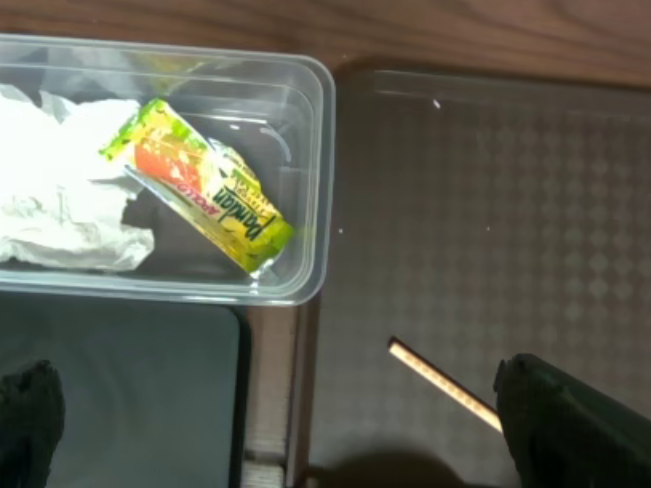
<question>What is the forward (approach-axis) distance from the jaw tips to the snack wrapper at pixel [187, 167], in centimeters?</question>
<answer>25.6 centimeters forward.</answer>
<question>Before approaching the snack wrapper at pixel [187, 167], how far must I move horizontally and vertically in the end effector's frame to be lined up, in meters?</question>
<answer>The gripper should go 0.059 meters to the left and 0.063 meters down.</answer>
